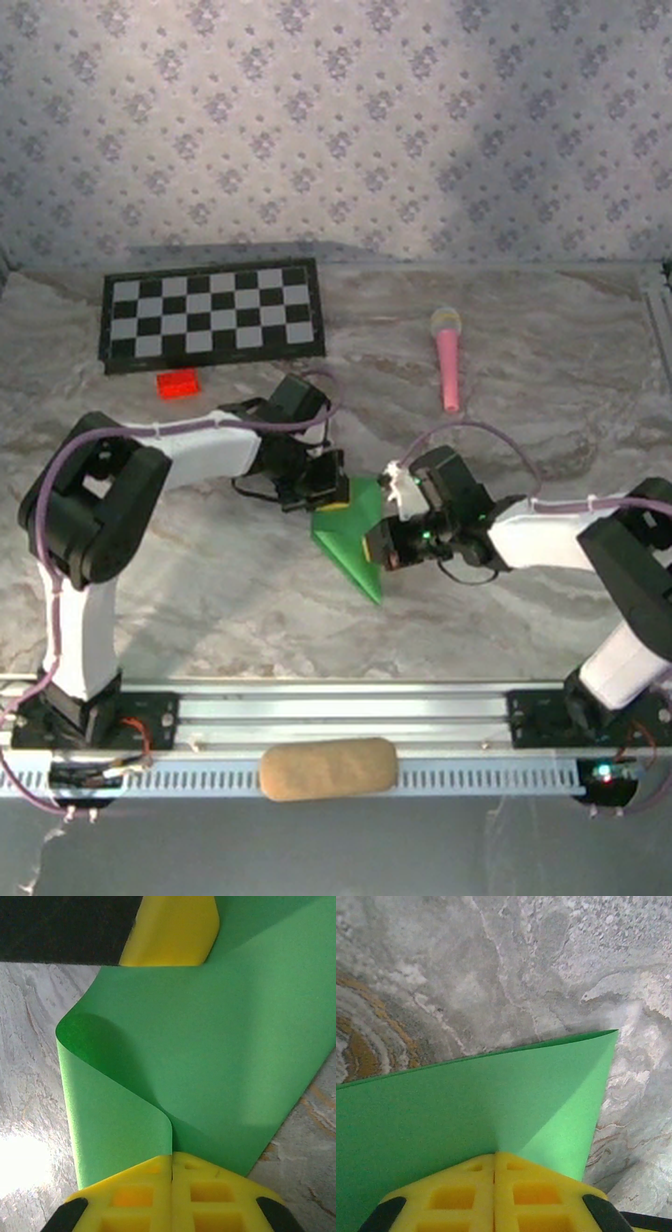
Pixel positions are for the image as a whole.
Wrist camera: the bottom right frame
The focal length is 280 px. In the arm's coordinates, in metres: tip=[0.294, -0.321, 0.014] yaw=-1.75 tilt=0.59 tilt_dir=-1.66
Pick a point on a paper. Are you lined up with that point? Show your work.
Paper: at (448, 1106)
Spot straight below the gripper: (491, 1167)
Gap right in the picture ≈ -0.015 m
Gap up in the picture ≈ 0.031 m
Picture right, in the arm's axes = (cos(yaw), sin(yaw)) = (cos(-1.75), sin(-1.75)) = (-0.178, -0.984)
Picture up, in the arm's axes = (-sin(yaw), cos(yaw)) = (0.984, -0.178)
Move = gap right × picture right + gap up × picture up = -0.015 × (-0.178, -0.984) + 0.031 × (0.984, -0.178) = (0.033, 0.009) m
Target = tip + move = (0.294, -0.321) + (0.033, 0.009) = (0.327, -0.312) m
Length of the move = √(0.033² + 0.009²) = 0.034 m
Lined up (within 0.02 m)? 0.034 ≥ 0.02, so no
